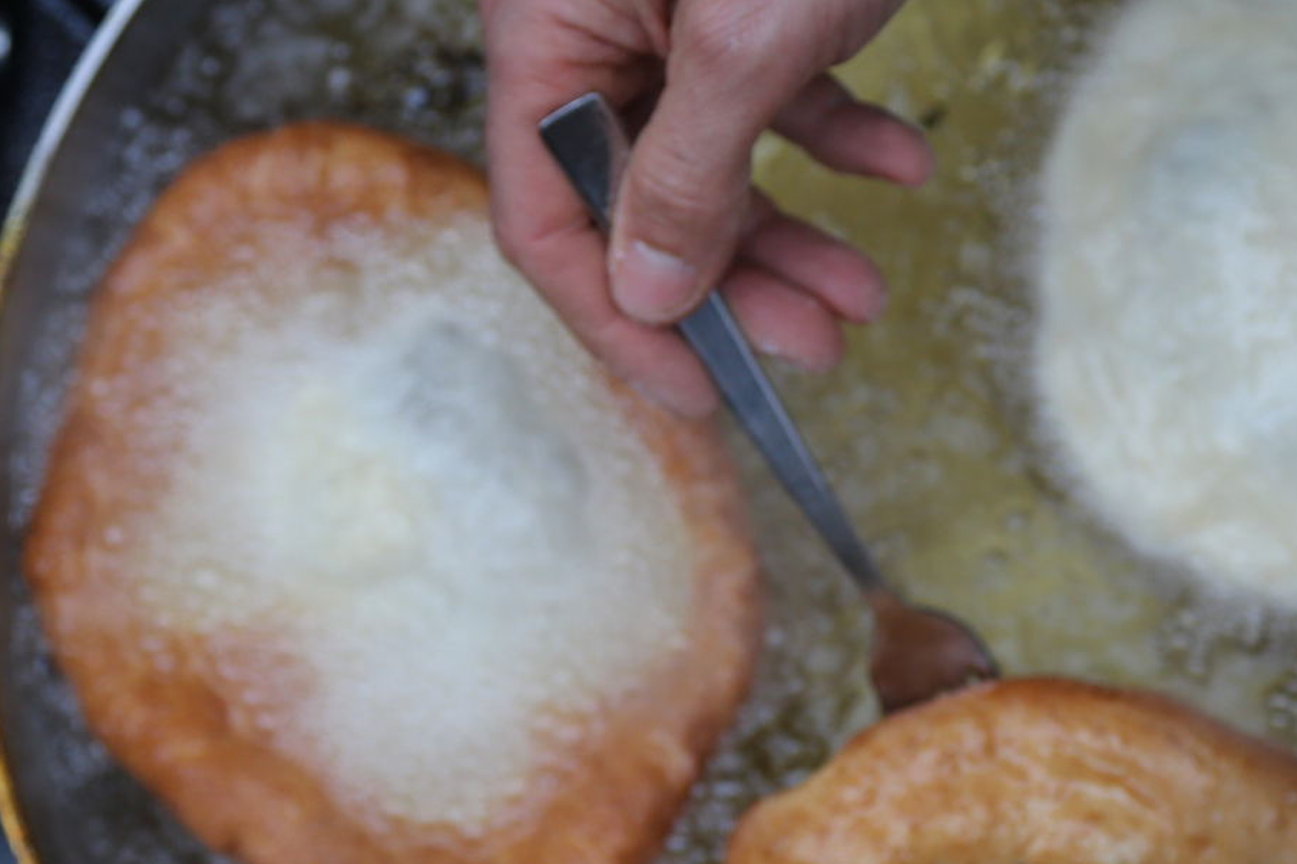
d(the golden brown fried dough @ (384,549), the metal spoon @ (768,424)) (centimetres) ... 9
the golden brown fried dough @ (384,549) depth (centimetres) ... 61
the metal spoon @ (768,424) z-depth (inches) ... 24
